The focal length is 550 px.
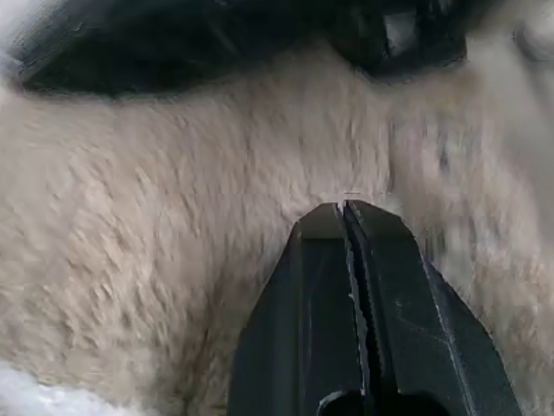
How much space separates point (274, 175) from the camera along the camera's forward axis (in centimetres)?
11.2

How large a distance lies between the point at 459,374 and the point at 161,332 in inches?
1.70

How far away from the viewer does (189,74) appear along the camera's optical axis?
113 mm

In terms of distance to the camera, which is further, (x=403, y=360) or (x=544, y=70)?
(x=544, y=70)

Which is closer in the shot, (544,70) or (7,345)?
(7,345)

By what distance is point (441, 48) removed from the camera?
12.4cm

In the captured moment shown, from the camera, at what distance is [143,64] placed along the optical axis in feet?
0.360

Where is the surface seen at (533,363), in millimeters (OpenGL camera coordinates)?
(39, -24, -83)

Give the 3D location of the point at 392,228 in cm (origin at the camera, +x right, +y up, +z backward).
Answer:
(1.8, -0.3, -8.6)

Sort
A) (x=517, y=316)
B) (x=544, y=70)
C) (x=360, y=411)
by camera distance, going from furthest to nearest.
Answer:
(x=544, y=70), (x=517, y=316), (x=360, y=411)

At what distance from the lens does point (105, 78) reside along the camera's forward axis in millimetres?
108

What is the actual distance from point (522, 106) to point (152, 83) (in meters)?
0.120

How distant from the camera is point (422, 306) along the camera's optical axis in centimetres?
6.7

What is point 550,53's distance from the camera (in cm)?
21.6

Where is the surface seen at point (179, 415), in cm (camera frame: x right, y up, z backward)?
(-1.3, -2.9, -7.8)

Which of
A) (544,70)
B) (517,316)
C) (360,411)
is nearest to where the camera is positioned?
(360,411)

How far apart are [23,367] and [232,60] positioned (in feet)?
0.232

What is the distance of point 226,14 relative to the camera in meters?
0.109

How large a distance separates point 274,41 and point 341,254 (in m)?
0.059

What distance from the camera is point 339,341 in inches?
2.52

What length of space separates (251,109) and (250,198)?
0.069ft

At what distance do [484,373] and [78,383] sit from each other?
0.052 m

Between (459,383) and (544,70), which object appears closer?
(459,383)
